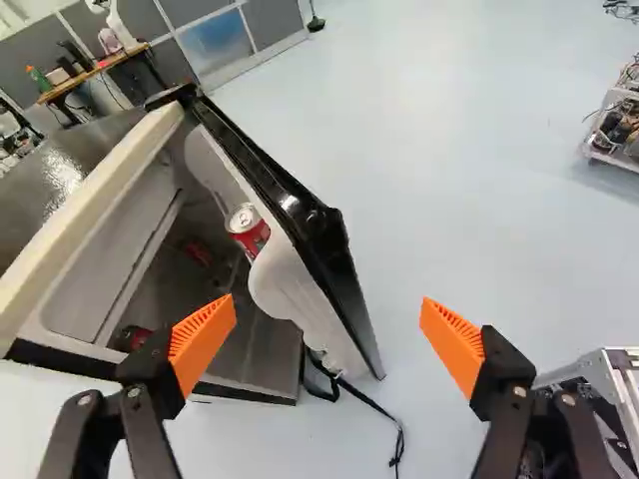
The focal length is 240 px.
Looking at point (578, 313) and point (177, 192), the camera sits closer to point (177, 192).
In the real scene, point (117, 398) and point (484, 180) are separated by 1457 millimetres, point to point.
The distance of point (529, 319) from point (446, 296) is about 263 millimetres.
